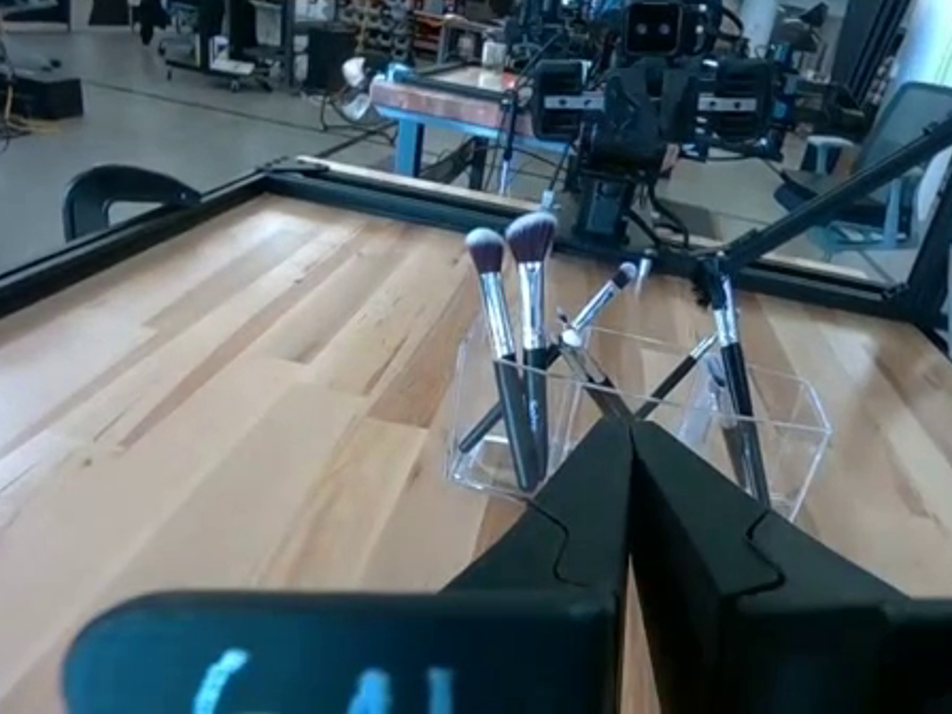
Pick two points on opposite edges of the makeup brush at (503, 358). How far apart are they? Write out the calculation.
Physical size: about 13.9 cm
Endpoints: (482, 227), (525, 490)
Size in the image = sqrt((525 - 482)^2 + (490 - 227)^2) = 266 px
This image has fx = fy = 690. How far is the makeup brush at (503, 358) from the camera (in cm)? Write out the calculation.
Distance from the camera = focal length * physical size / size in the image = 690 * 13.9 / 266 = 36.1 cm
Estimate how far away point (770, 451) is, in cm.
45.0
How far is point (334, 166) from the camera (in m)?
0.802
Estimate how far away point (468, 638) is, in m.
0.035
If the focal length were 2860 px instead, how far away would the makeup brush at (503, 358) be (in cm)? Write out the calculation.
Distance from the camera = focal length * physical size / size in the image = 2860 * 13.9 / 266 = 149.5 cm
